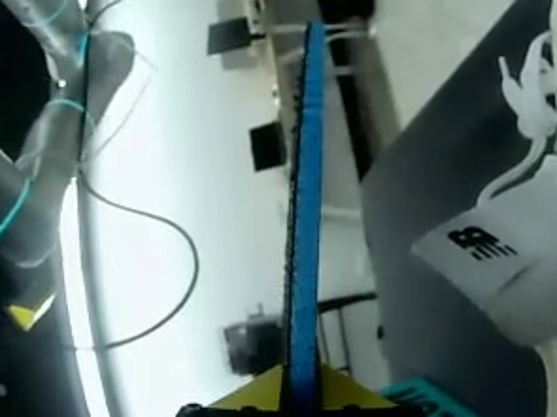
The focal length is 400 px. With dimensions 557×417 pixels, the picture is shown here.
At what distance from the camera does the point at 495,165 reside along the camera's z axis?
1.068 feet

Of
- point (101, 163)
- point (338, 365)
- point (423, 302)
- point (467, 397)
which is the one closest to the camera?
point (467, 397)

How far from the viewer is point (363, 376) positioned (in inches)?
114.25

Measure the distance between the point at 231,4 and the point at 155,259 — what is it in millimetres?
2406

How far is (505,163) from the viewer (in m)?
0.31

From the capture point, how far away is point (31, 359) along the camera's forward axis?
264.9 cm

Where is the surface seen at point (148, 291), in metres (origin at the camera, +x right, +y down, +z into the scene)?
(-1.039, 0.652, 3.004)

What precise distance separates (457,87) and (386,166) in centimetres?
29.0

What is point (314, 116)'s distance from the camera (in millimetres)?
109

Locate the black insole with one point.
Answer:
(304, 208)

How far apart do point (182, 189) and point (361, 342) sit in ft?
6.10

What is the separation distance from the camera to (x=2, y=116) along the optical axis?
113.90 inches

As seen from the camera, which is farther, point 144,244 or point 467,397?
point 144,244

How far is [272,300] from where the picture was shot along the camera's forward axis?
2.98 m

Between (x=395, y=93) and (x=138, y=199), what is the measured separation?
6.951 ft

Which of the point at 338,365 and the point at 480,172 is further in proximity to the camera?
the point at 338,365

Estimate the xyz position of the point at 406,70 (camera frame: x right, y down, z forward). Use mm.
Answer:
(760, -833, 2206)

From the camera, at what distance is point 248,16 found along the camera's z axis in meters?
3.28
